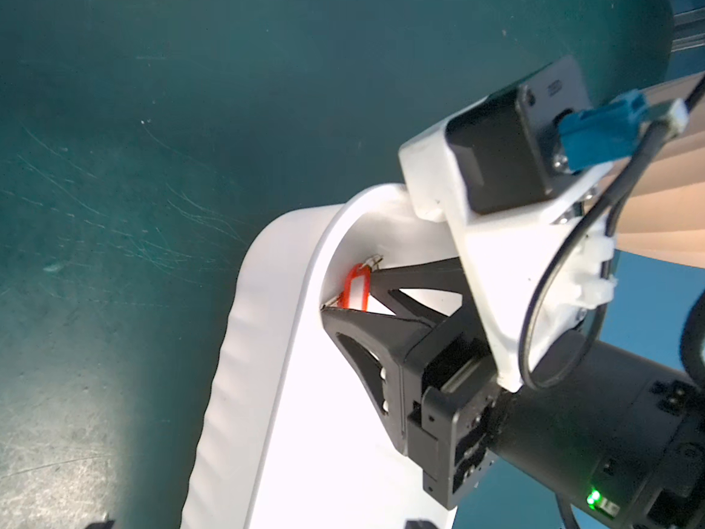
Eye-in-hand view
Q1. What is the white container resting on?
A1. A dark green surface

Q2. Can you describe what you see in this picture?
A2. A black robot gripper with a camera on a white mount reaches into a white container on a dark green surface, with a small red-orange and white item at its fingertips.

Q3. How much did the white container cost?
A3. I can't tell what the white container cost from this photo.

Q4. Estimate the camera's range to point (478,114). Round it.
A4. 14 cm

Q5. Of point (581,130) and point (573,491), which is a longer way from the camera?
A5. Point (573,491)

Q6. Which is closer to where the photo was taken from, point (198,80) or the point at (356,289)?
A6. Point (198,80)

